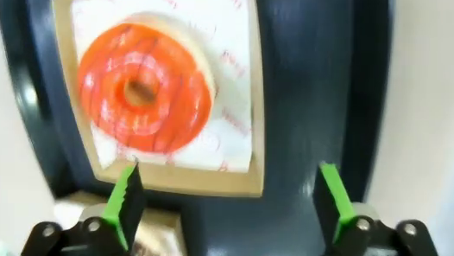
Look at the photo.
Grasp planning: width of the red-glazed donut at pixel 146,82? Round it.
9 cm
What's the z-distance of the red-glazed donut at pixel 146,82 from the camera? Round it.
19 cm
